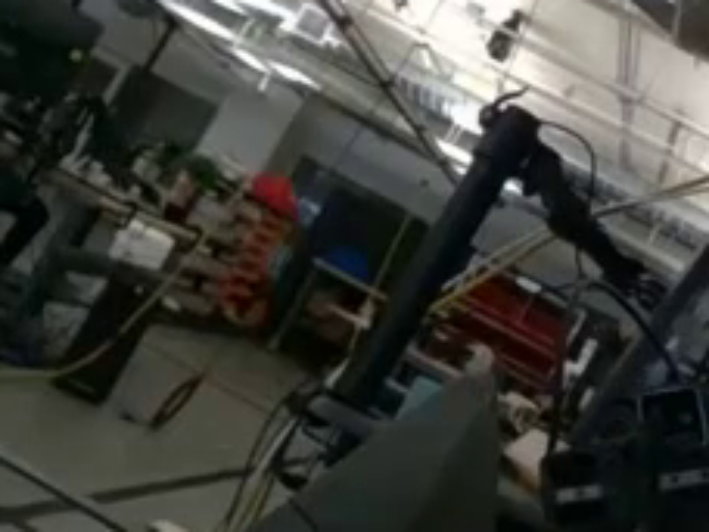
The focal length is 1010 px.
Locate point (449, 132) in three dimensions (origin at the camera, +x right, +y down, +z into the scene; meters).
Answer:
(0.418, -0.575, 4.347)

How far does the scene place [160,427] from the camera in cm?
329.9

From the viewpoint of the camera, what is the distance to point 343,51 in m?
4.380

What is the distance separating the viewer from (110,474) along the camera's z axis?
2.828 meters

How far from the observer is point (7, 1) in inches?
155.84

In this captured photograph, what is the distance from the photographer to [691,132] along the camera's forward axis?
4.098 metres

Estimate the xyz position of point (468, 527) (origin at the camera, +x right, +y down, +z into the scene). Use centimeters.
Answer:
(1.0, 2.3, 8.7)

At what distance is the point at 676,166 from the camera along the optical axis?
4311 millimetres

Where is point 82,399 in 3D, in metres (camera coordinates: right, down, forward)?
(-0.793, 0.402, 3.294)

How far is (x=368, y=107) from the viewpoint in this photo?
4.342m

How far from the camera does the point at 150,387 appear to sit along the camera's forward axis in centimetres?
358.8

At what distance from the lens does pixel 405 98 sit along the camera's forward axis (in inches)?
171.58
